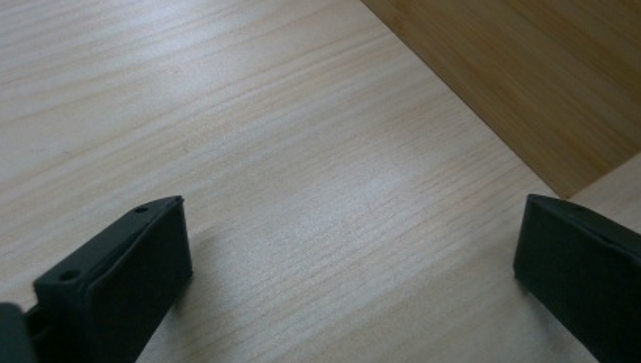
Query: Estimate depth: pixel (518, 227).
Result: The camera is 105 millimeters from pixel (518, 227).
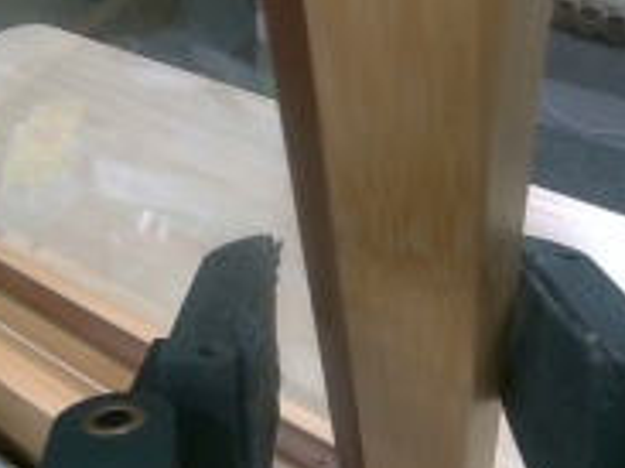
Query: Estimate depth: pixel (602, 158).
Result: The camera is 1411 millimeters from pixel (602, 158).
